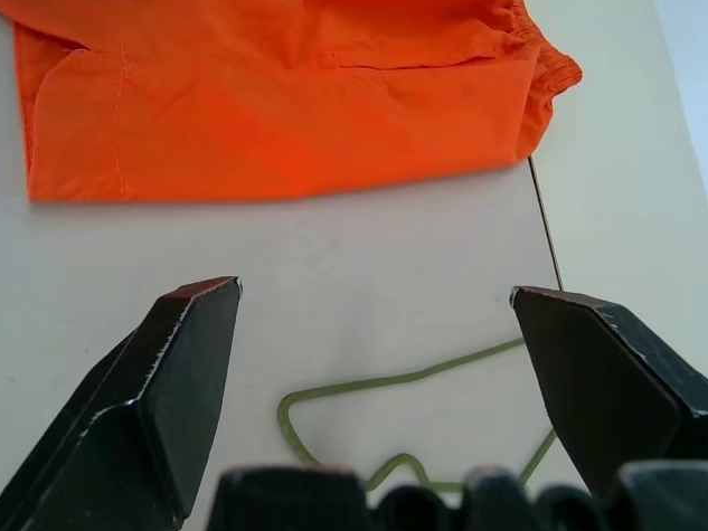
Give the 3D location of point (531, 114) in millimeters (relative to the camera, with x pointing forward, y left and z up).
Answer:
(278, -112, 95)

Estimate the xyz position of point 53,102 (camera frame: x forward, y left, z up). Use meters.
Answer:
(0.150, 0.105, 0.057)

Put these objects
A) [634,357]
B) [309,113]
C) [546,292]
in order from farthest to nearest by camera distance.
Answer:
[309,113] > [546,292] > [634,357]

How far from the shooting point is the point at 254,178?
193mm

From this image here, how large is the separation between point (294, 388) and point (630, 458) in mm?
129

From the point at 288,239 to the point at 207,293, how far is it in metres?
0.115

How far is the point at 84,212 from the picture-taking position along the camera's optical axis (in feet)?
0.504

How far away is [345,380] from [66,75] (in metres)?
0.158

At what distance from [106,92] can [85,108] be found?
0.037 feet

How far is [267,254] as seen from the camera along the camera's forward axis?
0.615 ft

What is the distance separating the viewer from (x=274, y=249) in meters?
0.190

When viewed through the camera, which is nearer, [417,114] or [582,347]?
[582,347]

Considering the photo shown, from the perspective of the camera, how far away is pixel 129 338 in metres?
0.068

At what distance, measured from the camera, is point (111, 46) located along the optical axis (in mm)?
166

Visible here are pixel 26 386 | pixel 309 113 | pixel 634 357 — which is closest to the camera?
pixel 634 357

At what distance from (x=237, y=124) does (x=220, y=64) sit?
0.092 ft

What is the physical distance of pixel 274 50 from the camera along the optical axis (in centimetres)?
21.1

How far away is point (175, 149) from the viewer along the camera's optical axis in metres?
0.175

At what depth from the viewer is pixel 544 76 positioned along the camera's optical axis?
27.0 centimetres

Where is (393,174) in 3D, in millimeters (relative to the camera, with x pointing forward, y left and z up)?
(232, -20, 48)

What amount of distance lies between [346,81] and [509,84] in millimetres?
102

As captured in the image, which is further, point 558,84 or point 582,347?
point 558,84

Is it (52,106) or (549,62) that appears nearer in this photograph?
(52,106)
